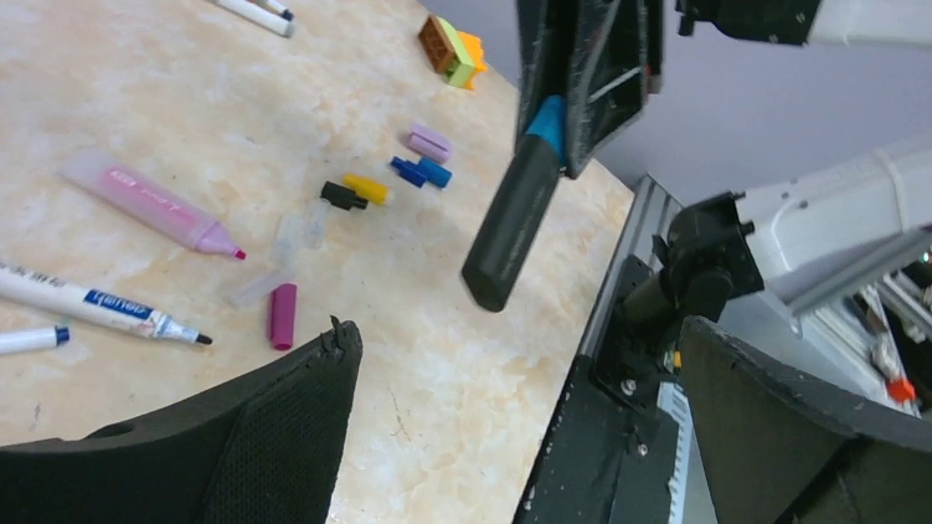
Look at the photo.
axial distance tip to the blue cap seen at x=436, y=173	0.285 metres.
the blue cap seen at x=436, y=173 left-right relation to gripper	Left.
